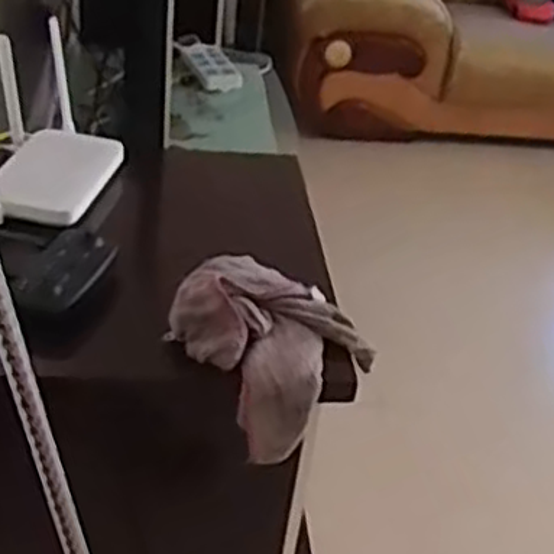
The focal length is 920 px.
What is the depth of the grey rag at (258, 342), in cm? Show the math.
Edges: (186, 277), (315, 406)
Actual size ≈ 19.2 cm
Size in the image = √((315 − 186)² + (406 − 277)²) = 182 px
Depth = focal length × actual size / size in the image = 920 × 19.2 / 182 = 97.1 cm
